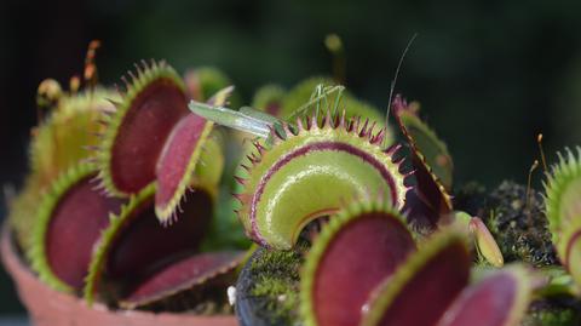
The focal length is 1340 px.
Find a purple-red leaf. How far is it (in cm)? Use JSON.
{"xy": [182, 276], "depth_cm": 25.0}
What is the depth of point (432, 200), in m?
0.22
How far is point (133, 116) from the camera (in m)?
0.24
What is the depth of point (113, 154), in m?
0.24
